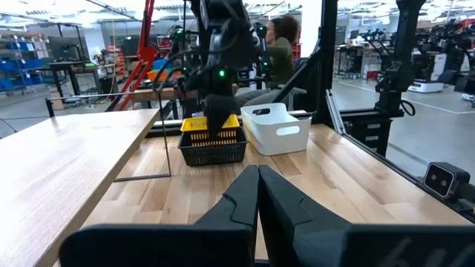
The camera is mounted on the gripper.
[request] Tool tip moves 200 mm along its heading. Still short of the black basket at (221,150) afterwards? Yes or no?
[reply] Yes.
[request] Check: the black basket at (221,150) lies to the left of the end effector? Yes or no?
[reply] Yes.
